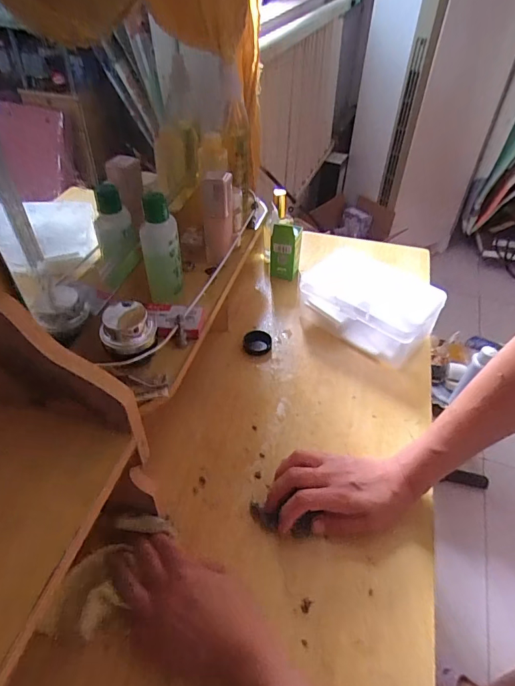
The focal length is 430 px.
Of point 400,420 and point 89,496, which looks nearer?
point 89,496

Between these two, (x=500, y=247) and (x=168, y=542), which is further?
(x=500, y=247)

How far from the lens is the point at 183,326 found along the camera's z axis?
0.445 m

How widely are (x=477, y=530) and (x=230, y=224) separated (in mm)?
990

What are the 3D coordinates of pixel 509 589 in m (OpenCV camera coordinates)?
(0.587, 0.573, 0.994)

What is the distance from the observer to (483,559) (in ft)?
3.392

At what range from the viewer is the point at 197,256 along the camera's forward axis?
56.0 centimetres

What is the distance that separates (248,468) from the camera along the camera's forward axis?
0.462 meters

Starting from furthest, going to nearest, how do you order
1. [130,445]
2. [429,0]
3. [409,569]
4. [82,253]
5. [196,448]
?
[429,0], [82,253], [196,448], [409,569], [130,445]

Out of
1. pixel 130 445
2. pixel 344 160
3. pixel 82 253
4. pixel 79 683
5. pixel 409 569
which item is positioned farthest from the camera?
pixel 344 160

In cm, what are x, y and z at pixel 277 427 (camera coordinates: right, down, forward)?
(2.4, 9.9, 50.1)

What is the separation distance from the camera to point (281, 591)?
374mm

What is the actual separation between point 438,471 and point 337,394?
164 mm

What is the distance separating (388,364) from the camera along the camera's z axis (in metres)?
0.565

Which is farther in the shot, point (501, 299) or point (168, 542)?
point (501, 299)

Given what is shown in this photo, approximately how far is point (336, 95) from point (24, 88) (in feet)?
5.208

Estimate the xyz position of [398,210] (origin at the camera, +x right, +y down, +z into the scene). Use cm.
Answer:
(53.8, -50.8, 163.2)

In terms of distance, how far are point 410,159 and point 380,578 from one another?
150.2 cm

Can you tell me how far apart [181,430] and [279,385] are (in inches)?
5.44

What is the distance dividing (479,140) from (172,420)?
1.706 metres

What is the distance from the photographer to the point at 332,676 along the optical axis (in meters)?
0.331

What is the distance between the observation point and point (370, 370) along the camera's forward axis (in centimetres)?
56.2

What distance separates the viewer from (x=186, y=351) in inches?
17.44
